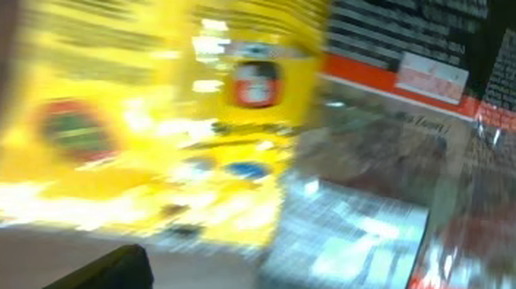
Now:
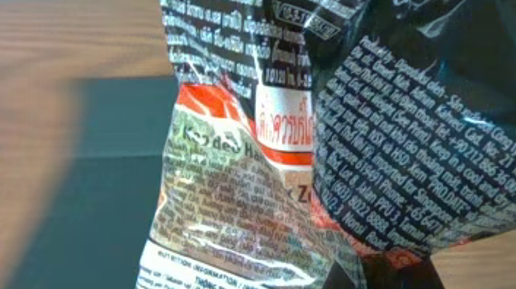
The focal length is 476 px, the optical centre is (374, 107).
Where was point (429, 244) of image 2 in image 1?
moved
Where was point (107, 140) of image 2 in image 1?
out of view
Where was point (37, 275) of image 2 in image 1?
out of view
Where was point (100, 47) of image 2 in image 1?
out of view
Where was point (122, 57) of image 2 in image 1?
out of view
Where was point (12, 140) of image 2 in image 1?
out of view
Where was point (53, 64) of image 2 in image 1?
out of view
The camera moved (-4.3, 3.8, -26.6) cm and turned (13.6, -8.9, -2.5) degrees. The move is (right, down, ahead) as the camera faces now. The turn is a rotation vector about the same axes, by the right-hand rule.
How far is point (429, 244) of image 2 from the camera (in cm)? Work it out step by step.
Same point in image 1: it moved, so can't triangulate
Estimated depth ≈ 7.1 cm
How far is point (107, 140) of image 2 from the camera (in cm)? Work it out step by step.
Same point in image 1: out of view, so can't triangulate
Estimated depth ≈ 46.0 cm
